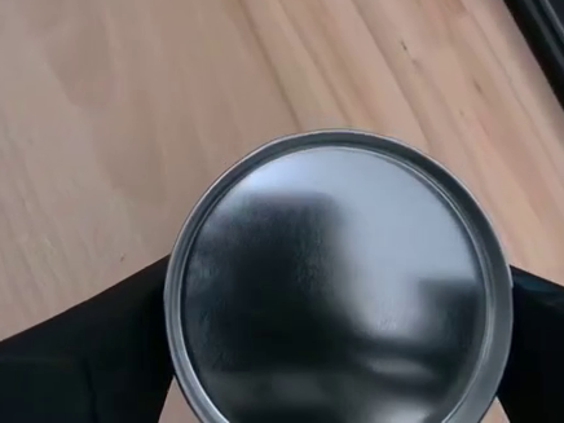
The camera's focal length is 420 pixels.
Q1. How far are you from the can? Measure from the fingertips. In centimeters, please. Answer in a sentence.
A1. The fingertips are 2.7cm from the can.

